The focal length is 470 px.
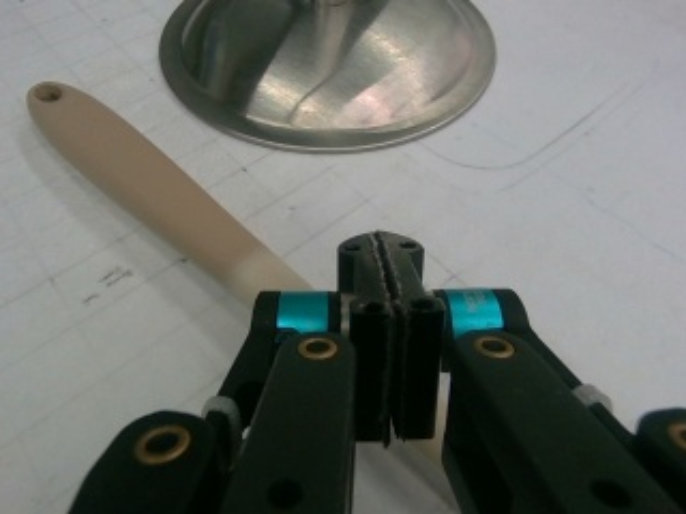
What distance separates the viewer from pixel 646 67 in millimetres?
205

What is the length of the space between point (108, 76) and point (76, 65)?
0.018m

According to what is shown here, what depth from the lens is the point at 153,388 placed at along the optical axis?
12.1cm

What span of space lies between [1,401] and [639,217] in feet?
0.654

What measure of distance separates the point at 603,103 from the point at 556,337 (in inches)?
4.41

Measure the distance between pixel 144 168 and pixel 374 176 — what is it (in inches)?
3.03

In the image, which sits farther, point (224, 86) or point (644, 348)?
point (224, 86)

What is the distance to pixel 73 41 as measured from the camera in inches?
8.02

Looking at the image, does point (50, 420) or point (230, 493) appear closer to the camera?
point (230, 493)

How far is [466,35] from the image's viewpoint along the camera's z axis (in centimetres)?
20.4

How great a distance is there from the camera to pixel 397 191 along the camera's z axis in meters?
0.161

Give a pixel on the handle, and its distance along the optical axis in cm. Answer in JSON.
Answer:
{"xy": [153, 193], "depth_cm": 14.3}

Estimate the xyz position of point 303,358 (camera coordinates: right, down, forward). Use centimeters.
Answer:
(-0.6, 1.4, 6.5)

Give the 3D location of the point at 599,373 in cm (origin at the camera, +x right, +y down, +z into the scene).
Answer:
(6.9, 3.2, 12.8)

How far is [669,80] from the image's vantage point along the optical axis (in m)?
0.200

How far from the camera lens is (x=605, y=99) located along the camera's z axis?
0.192 meters

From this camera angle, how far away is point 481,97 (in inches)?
7.48
